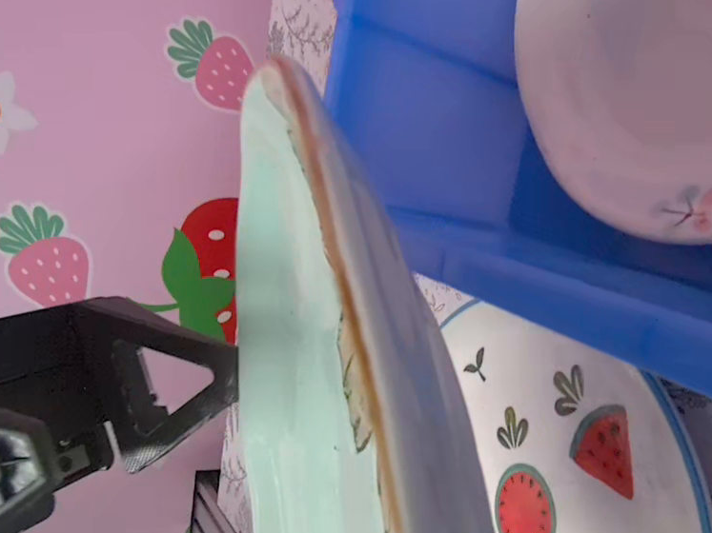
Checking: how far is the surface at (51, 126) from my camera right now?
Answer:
Around 65.7 centimetres
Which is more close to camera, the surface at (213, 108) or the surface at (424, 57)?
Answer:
The surface at (424, 57)
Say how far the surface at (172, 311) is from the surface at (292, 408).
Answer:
Around 53.6 centimetres
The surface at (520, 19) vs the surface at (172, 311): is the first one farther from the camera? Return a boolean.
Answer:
False
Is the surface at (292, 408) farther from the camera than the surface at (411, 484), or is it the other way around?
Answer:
The surface at (292, 408)
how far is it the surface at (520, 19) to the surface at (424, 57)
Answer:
Around 4.2 centimetres
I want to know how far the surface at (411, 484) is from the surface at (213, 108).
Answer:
Around 67.4 centimetres
